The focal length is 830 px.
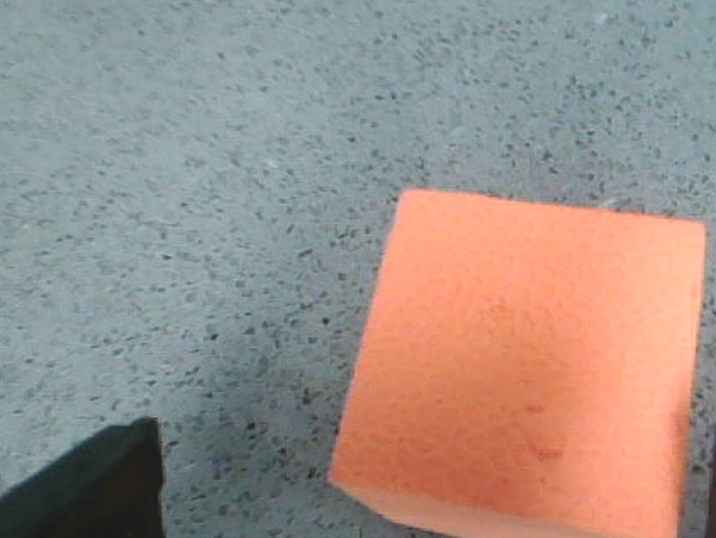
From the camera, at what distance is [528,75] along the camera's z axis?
0.243m

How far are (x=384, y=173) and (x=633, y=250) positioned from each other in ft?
0.342

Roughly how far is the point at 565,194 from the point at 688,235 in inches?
3.06

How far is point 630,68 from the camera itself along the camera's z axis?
0.235 meters

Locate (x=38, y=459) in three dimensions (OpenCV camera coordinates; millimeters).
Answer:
(-86, 51, 233)

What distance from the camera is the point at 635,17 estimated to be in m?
0.241

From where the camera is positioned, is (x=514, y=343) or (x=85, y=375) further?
(x=85, y=375)

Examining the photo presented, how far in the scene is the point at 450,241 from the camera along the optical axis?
0.160 m

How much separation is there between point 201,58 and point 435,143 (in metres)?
0.086

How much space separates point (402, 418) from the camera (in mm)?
148

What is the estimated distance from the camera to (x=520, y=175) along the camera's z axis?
0.231 metres

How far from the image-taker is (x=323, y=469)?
21.2 cm

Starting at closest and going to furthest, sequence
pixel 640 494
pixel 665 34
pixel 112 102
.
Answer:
pixel 640 494 → pixel 665 34 → pixel 112 102

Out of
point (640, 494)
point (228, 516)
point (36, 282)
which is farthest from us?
point (36, 282)

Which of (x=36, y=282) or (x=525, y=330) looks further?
(x=36, y=282)

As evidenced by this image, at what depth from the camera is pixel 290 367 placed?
0.225m

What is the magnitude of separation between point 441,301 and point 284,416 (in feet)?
0.266

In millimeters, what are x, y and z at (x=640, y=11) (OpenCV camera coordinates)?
(83, -76, 242)

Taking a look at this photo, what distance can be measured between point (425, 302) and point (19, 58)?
203mm

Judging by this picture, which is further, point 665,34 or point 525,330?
point 665,34

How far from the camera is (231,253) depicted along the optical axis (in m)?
0.244

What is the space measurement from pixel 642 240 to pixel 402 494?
6.3 centimetres

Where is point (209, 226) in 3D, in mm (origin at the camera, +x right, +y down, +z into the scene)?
(-43, -12, 250)
